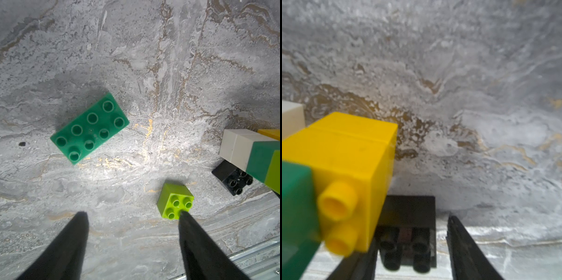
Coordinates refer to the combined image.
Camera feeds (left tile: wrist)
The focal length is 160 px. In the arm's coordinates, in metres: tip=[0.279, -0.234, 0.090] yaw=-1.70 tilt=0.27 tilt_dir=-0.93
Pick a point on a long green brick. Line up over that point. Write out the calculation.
Long green brick: pixel (90, 128)
Going straight down, the gripper lands at: (119, 161)
Error right in the picture: about -0.026 m
Error up in the picture: about 0.041 m
Picture right, in the arm's axes = (cos(yaw), sin(yaw)) = (cos(-1.70), sin(-1.70)) = (-0.129, -0.992)
Picture up, in the arm's axes = (-sin(yaw), cos(yaw)) = (0.992, -0.129)
Move = error right * picture right + error up * picture up = -0.026 * (-0.129, -0.992) + 0.041 * (0.992, -0.129) = (0.044, 0.021) m
Target = tip + move = (0.279, -0.234) + (0.044, 0.021) = (0.323, -0.213) m
Length of the move = sqrt(0.044^2 + 0.021^2) = 0.049 m
Lined up to begin with (within 0.02 m)? 0.049 >= 0.02, so no
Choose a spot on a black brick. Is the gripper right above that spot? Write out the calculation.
Black brick: pixel (233, 178)
Going straight down, the gripper lands at: (119, 161)
Error right in the picture: about 0.130 m
Error up in the picture: about -0.024 m
Picture right, in the arm's axes = (cos(yaw), sin(yaw)) = (cos(-1.70), sin(-1.70)) = (-0.129, -0.992)
Picture up, in the arm's axes = (-sin(yaw), cos(yaw)) = (0.992, -0.129)
Move = error right * picture right + error up * picture up = 0.130 * (-0.129, -0.992) + (-0.024) * (0.992, -0.129) = (-0.041, -0.126) m
Target = tip + move = (0.279, -0.234) + (-0.041, -0.126) = (0.238, -0.360) m
Length of the move = sqrt((-0.041)^2 + (-0.126)^2) = 0.133 m
Lined up (within 0.02 m)? 0.133 >= 0.02, so no
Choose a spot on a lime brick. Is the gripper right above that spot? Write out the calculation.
Lime brick: pixel (176, 200)
Going straight down, the gripper lands at: (119, 161)
Error right in the picture: about 0.060 m
Error up in the picture: about -0.041 m
Picture right, in the arm's axes = (cos(yaw), sin(yaw)) = (cos(-1.70), sin(-1.70)) = (-0.129, -0.992)
Picture up, in the arm's axes = (-sin(yaw), cos(yaw)) = (0.992, -0.129)
Move = error right * picture right + error up * picture up = 0.060 * (-0.129, -0.992) + (-0.041) * (0.992, -0.129) = (-0.048, -0.054) m
Target = tip + move = (0.279, -0.234) + (-0.048, -0.054) = (0.231, -0.288) m
Length of the move = sqrt((-0.048)^2 + (-0.054)^2) = 0.072 m
Lined up (within 0.02 m)? 0.072 >= 0.02, so no
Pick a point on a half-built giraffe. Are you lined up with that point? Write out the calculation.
Half-built giraffe: pixel (262, 157)
Going straight down, the gripper lands at: (119, 161)
Error right in the picture: about 0.125 m
Error up in the picture: about 0.014 m
Picture right, in the arm's axes = (cos(yaw), sin(yaw)) = (cos(-1.70), sin(-1.70)) = (-0.129, -0.992)
Picture up, in the arm's axes = (-sin(yaw), cos(yaw)) = (0.992, -0.129)
Move = error right * picture right + error up * picture up = 0.125 * (-0.129, -0.992) + 0.014 * (0.992, -0.129) = (-0.002, -0.126) m
Target = tip + move = (0.279, -0.234) + (-0.002, -0.126) = (0.277, -0.360) m
Length of the move = sqrt((-0.002)^2 + (-0.126)^2) = 0.126 m
Lined up (within 0.02 m)? 0.126 >= 0.02, so no
